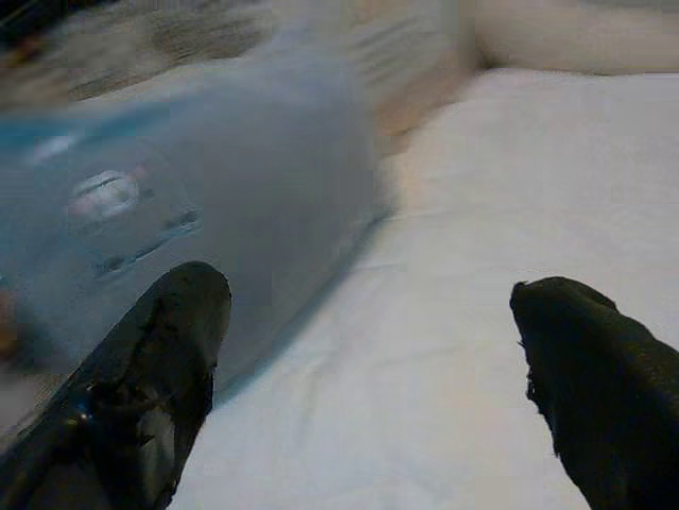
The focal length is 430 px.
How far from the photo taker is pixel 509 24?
93.6 cm

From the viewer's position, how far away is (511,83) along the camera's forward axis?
88.0cm

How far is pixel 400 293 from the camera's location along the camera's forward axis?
1.350 feet

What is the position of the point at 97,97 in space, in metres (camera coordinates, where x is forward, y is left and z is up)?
(0.333, 0.190, 0.121)

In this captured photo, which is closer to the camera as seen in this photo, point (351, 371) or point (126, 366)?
point (126, 366)

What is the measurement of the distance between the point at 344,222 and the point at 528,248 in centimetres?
20.3

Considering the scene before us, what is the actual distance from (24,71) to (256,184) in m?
0.18

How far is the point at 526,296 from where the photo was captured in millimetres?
95

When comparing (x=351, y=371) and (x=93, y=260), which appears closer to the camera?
(x=93, y=260)

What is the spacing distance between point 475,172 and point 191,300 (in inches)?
22.23

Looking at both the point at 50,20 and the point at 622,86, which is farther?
the point at 622,86

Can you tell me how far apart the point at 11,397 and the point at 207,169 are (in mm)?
197

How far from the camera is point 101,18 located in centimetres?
33.6

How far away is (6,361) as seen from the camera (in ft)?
0.93

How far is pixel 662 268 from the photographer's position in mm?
409

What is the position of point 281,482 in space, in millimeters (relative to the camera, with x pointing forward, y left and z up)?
(285, 39, -153)

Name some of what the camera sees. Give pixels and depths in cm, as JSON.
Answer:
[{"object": "blurred cushion", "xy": [203, 191], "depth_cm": 28.4}]

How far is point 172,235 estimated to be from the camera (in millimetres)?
272
